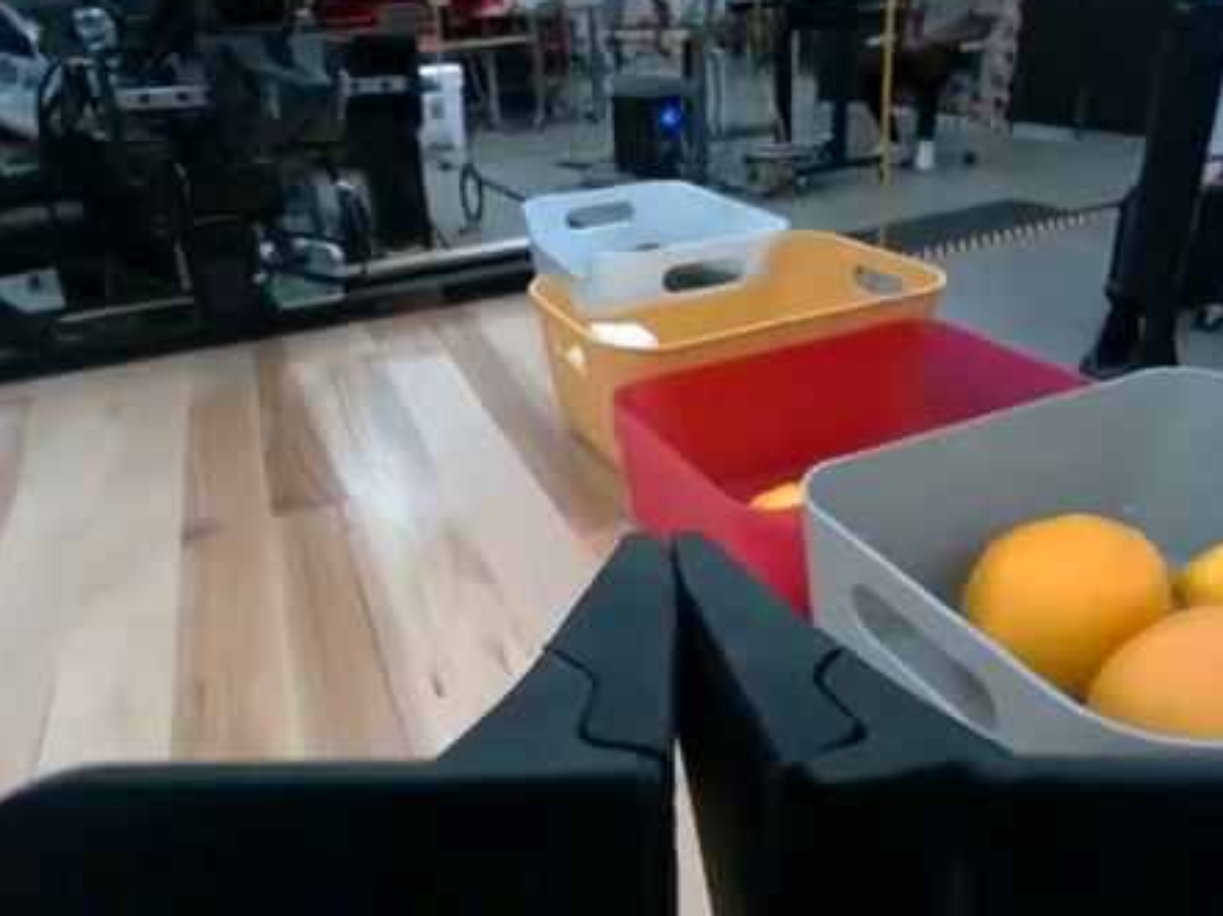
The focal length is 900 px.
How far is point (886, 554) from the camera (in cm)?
31.4
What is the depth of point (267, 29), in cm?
52.5
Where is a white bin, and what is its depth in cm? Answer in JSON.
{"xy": [610, 222], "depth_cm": 74.0}
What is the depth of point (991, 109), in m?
5.700
